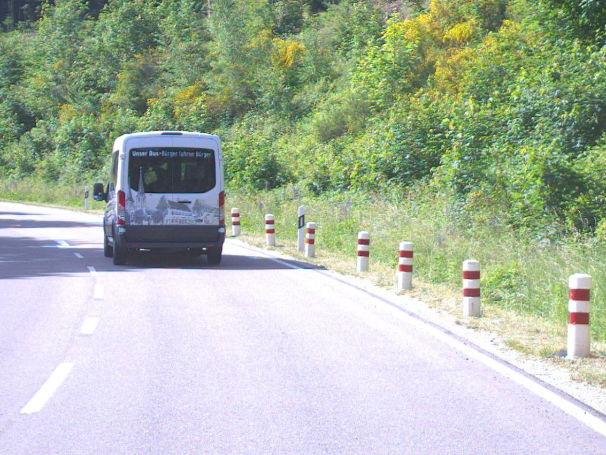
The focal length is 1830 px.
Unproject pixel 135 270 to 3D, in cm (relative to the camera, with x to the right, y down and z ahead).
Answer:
(-288, 72, 3153)

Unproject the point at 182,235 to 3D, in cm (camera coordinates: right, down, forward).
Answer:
(-214, 13, 3251)

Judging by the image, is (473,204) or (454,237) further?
(473,204)

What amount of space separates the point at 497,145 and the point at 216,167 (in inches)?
338

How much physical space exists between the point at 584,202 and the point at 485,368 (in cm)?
1525

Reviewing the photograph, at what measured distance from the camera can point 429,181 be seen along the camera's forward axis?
48752 mm

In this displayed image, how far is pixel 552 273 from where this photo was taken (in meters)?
26.8

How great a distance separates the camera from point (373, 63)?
73857 millimetres

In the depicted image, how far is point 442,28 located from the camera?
71.5m

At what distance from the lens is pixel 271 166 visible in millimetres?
61705

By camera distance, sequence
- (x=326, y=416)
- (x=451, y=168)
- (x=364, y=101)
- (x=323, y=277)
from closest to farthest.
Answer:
1. (x=326, y=416)
2. (x=323, y=277)
3. (x=451, y=168)
4. (x=364, y=101)

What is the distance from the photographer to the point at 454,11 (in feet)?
236

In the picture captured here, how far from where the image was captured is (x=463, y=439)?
1113cm

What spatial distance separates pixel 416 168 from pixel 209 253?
49.0 ft

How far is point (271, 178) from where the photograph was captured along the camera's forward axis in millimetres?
61971

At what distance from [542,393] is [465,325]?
6463 mm

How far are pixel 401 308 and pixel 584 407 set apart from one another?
992 cm

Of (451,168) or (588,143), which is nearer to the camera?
(588,143)

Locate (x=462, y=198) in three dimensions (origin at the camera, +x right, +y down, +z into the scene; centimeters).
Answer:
(323, -58, 3701)

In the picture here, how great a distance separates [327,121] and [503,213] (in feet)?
141

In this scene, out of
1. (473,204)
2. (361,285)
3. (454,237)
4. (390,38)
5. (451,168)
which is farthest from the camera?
(390,38)

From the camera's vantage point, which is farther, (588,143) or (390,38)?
(390,38)

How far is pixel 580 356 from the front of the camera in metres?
15.6
